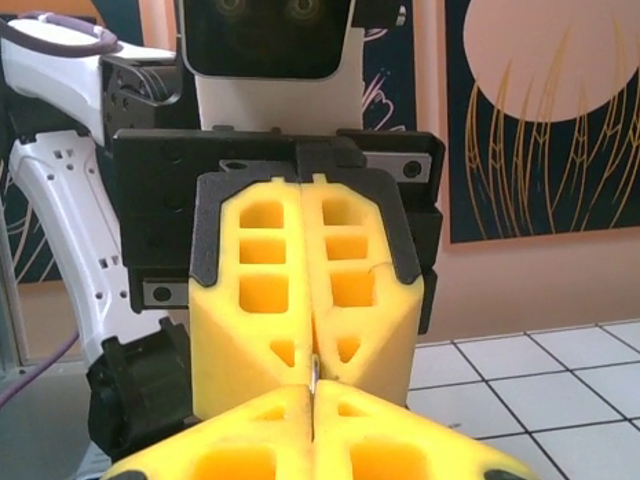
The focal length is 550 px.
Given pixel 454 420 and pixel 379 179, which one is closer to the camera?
pixel 379 179

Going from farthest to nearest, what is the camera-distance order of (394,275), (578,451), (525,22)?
(525,22) > (578,451) > (394,275)

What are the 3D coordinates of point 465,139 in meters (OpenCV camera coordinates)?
(0.200, -0.139, 0.749)

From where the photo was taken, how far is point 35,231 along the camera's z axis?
27.75 inches

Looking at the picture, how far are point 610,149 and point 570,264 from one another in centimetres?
17.4

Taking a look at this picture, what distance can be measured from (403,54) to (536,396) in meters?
0.444

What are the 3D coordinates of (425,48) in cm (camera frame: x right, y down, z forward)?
(14.0, -25.4, 71.3)

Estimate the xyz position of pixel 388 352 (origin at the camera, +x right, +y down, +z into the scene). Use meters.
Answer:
(0.014, 0.022, 0.110)

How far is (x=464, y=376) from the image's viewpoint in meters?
0.642

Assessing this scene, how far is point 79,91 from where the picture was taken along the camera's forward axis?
0.337 metres

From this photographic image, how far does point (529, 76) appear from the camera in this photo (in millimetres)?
739

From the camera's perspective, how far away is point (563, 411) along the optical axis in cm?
55.9

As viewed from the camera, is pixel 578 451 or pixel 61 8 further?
pixel 61 8

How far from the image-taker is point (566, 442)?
0.514m

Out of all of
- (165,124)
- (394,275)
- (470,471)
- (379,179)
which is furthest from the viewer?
(165,124)

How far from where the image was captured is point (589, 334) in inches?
28.31

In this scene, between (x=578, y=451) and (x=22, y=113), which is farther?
(x=578, y=451)

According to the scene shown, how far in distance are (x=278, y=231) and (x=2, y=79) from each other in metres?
0.398

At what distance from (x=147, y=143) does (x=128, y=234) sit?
30mm

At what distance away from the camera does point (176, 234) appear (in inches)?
6.45

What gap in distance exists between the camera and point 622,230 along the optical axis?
0.806 m

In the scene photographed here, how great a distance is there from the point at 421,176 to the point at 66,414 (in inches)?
22.74

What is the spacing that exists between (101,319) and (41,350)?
408 mm
